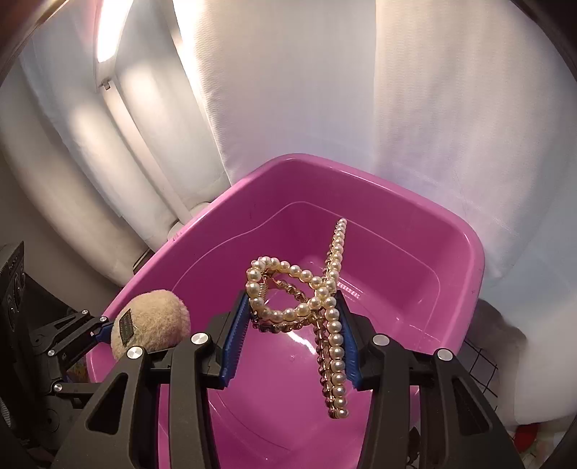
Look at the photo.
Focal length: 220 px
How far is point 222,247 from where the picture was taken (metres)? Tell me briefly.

Depth: 0.254 metres.

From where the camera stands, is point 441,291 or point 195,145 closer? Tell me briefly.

Point 441,291 sits closer.

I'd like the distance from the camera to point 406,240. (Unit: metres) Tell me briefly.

Maybe 0.208 metres.

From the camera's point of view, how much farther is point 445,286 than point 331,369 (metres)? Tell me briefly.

Looks like 0.083 metres.

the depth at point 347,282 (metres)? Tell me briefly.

It's about 0.338 metres away.

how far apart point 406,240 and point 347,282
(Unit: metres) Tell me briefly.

Somewhere around 0.147 metres.

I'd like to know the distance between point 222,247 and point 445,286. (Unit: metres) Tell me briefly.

Best guess: 0.244 metres.

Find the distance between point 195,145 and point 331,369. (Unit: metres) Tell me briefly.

Estimated: 0.465 metres.

